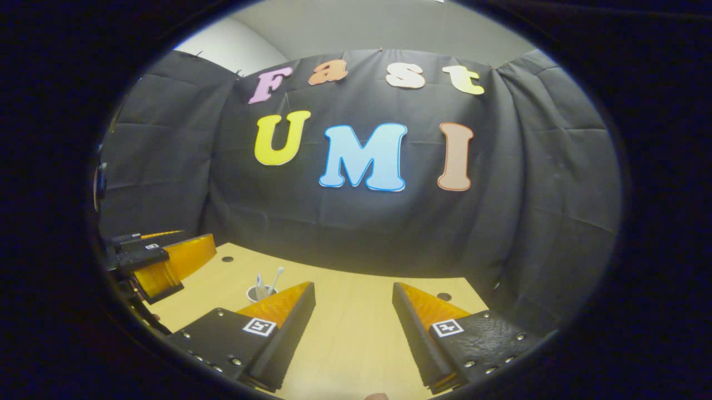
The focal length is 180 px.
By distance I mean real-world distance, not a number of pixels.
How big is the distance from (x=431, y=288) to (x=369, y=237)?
331 millimetres

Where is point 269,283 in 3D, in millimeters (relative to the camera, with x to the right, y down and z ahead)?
(-295, 297, 497)

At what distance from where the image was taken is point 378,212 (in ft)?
2.258

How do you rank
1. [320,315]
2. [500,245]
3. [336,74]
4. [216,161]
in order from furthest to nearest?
[216,161]
[336,74]
[500,245]
[320,315]

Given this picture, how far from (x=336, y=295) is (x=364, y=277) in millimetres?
157

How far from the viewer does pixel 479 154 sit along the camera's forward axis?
581mm

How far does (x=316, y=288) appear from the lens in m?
0.517

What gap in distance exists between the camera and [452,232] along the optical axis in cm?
62.7

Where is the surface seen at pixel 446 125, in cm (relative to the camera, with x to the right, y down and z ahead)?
(37.5, -38.0, 60.7)

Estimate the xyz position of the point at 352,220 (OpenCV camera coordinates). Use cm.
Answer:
(-1.9, 7.0, 71.3)

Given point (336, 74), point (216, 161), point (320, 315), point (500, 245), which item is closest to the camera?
point (320, 315)

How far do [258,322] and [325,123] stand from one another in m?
0.853

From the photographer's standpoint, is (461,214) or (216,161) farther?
(216,161)

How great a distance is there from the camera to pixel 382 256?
27.15 inches

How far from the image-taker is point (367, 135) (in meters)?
0.703

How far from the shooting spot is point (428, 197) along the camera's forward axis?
0.641m

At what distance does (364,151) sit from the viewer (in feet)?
2.307

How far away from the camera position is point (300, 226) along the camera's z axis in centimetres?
76.5

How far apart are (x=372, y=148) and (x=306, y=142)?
311 mm

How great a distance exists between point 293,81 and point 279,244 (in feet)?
3.548

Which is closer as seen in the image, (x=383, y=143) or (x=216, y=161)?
(x=383, y=143)

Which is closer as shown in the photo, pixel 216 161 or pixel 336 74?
pixel 336 74

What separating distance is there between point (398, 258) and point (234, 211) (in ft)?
2.976
